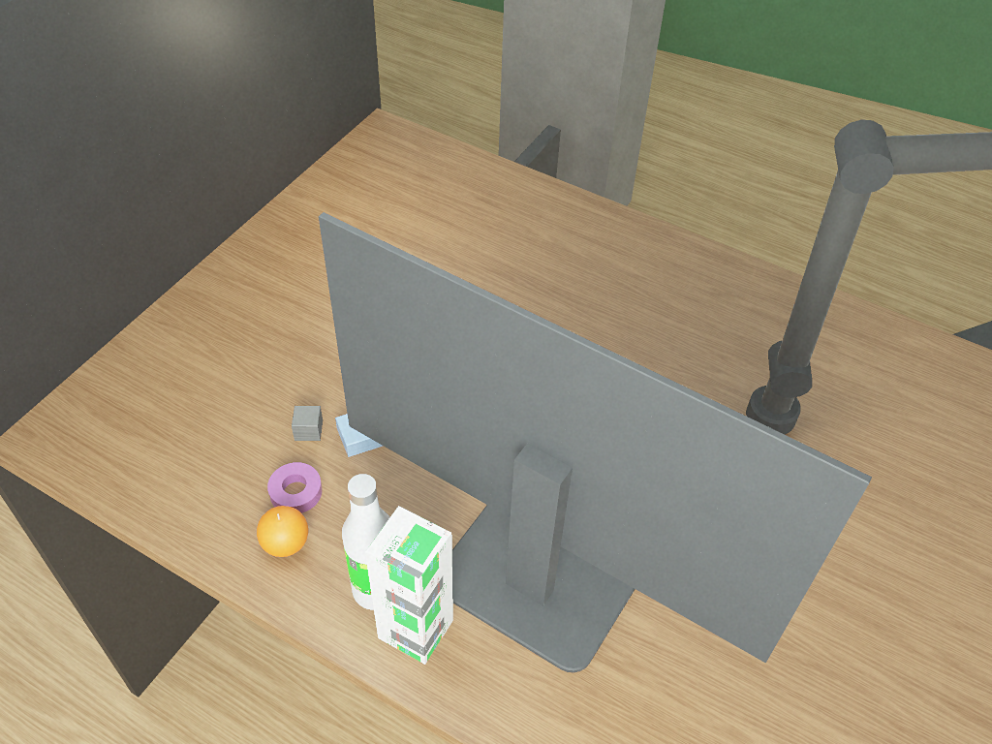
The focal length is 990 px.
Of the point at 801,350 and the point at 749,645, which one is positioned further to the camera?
the point at 801,350

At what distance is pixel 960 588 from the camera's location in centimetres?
124.9

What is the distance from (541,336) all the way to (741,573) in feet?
1.03

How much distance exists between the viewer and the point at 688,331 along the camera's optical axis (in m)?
1.52

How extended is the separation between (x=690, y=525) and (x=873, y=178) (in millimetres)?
420

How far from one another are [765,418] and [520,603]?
1.443 feet

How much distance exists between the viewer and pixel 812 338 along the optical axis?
125.6cm

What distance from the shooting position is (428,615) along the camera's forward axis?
3.581ft

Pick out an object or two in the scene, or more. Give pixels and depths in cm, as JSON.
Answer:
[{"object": "block", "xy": [307, 423], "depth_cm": 134.2}, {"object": "box", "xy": [411, 583], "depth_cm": 102.1}]

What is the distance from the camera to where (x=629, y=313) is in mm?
1540

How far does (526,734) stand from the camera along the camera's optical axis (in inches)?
43.94

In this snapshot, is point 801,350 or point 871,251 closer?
point 801,350

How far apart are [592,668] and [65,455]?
0.76m

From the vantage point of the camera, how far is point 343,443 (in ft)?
4.45

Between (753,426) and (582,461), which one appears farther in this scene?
(582,461)

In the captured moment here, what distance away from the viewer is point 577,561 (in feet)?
4.09

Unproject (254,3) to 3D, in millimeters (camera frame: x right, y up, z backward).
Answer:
(-354, 541, -1446)

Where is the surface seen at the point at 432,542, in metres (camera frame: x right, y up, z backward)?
(-0.066, -0.179, -1.032)
